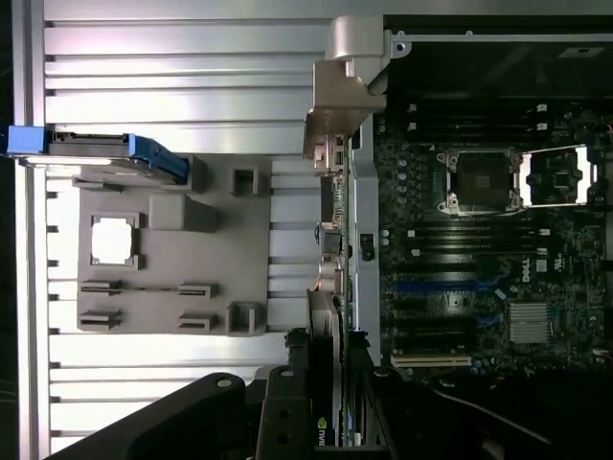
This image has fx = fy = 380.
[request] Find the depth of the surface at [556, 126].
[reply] Roughly 423 millimeters.
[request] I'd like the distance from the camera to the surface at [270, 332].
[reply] Roughly 439 millimeters.
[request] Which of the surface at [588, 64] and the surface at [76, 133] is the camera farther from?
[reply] The surface at [588, 64].
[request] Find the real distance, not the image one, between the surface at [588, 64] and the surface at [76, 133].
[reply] Roughly 440 millimeters.
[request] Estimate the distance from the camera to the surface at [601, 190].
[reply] Roughly 422 millimeters.
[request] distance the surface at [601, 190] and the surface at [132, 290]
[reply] Roughly 541 millimeters.
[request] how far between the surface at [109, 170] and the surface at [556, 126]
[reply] Roughly 466 millimeters.
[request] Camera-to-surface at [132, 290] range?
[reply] Roughly 423 millimeters.
